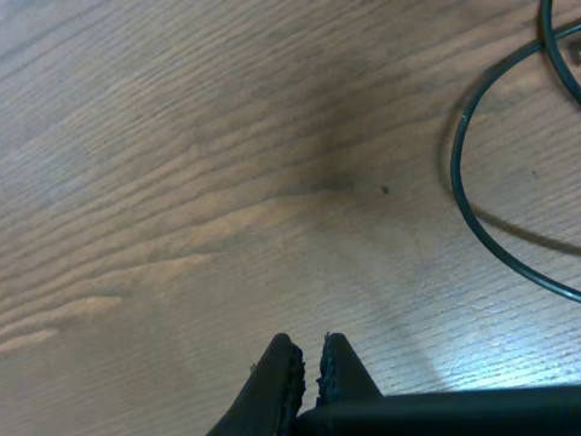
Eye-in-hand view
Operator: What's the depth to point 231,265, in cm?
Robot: 24.0
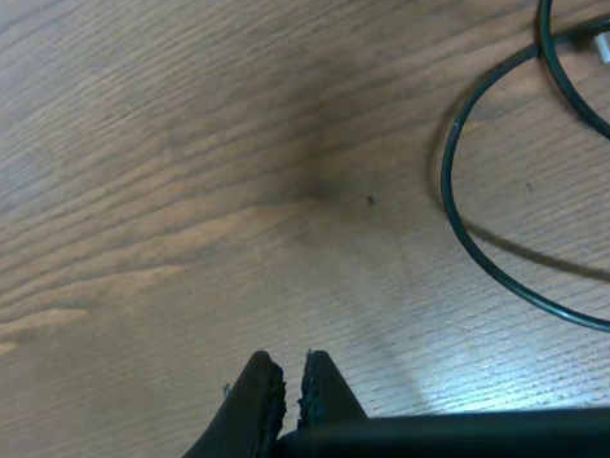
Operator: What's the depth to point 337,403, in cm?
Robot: 7.0
